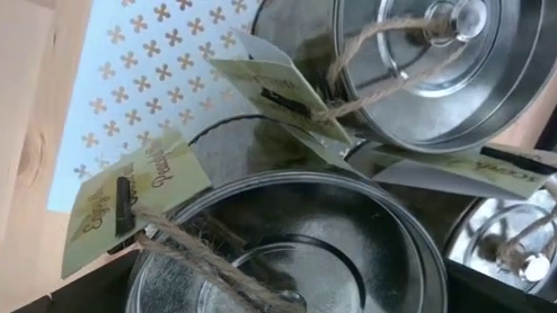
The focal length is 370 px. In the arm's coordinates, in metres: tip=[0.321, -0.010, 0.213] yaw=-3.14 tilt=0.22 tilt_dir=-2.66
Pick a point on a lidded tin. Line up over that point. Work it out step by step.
Lidded tin: at (279, 301)
Going straight down, the gripper lands at: (278, 264)
Offset right in the picture ~ -0.007 m
Offset up in the picture ~ 0.003 m
Picture right, in the arm's axes = (cos(yaw), sin(yaw)) = (cos(-3.14), sin(-3.14)) = (-1.000, -0.002)
Picture up, in the arm's axes = (-sin(yaw), cos(yaw)) = (0.002, -1.000)
Move = offset right * picture right + offset up * picture up = -0.007 * (-1.000, -0.002) + 0.003 * (0.002, -1.000) = (0.007, -0.003) m
Goal = tip + move = (0.321, -0.010) + (0.007, -0.003) = (0.328, -0.013) m
Distance to move = sqrt(0.007**2 + (-0.003)**2) = 0.008 m
Lined up before the move (within 0.02 m)? 0.008 < 0.02, so yes
